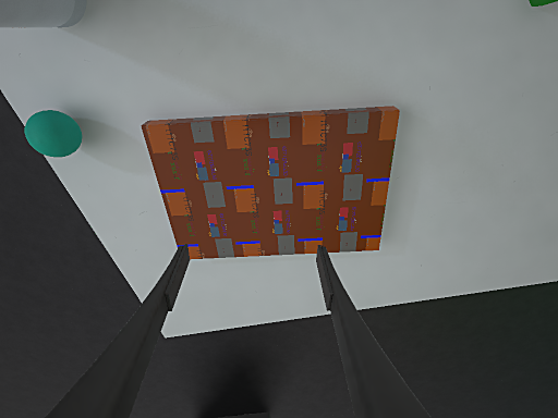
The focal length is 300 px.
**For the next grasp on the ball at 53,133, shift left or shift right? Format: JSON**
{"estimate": "left"}

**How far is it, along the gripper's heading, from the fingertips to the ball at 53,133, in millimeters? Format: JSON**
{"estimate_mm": 101}

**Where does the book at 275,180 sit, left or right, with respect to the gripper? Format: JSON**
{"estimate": "right"}

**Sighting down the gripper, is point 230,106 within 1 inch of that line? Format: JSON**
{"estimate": false}

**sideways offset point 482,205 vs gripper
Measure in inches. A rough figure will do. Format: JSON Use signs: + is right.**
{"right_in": 9}

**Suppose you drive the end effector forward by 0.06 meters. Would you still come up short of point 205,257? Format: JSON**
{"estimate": true}

